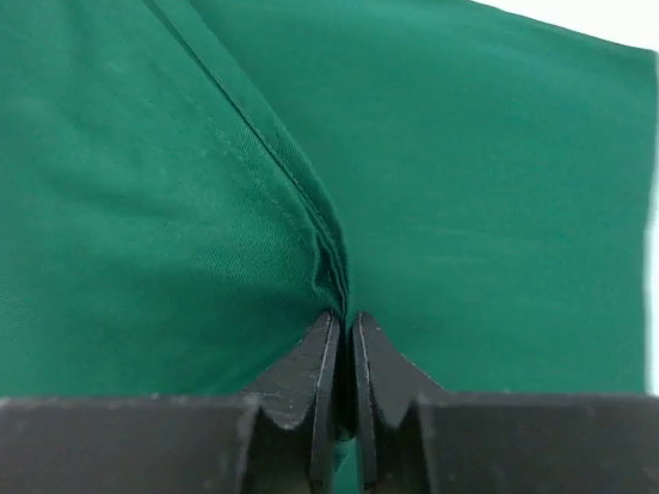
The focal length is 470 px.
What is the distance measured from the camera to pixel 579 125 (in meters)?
0.248

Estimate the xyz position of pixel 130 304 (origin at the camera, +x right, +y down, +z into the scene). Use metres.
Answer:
(-0.080, 0.023, 0.191)

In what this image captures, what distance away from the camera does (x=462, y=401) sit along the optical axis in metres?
0.032

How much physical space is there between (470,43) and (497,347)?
0.155m

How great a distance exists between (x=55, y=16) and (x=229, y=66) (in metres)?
0.075

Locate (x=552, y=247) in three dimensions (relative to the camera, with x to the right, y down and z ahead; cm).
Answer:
(11.7, 0.0, 24.1)

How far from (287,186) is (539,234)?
13.7cm

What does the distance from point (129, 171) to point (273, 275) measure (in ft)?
0.242

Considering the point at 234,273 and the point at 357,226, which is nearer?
the point at 234,273

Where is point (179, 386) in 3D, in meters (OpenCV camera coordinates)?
(-0.058, 0.054, 0.183)

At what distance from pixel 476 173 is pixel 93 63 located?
0.597 ft

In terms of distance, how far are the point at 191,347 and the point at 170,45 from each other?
0.414 ft

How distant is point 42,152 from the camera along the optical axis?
0.645 feet

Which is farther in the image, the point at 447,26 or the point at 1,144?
the point at 447,26

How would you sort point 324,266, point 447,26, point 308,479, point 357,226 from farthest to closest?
point 447,26, point 357,226, point 324,266, point 308,479

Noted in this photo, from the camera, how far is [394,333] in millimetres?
207

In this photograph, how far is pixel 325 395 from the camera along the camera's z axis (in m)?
0.089

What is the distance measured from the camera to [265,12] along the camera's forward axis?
22.1cm

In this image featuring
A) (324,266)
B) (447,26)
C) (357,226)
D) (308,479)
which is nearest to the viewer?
(308,479)

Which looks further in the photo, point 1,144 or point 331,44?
point 331,44

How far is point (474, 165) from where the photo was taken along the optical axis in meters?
0.237

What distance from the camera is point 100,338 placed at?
18.9 cm

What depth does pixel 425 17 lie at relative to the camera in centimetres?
23.9
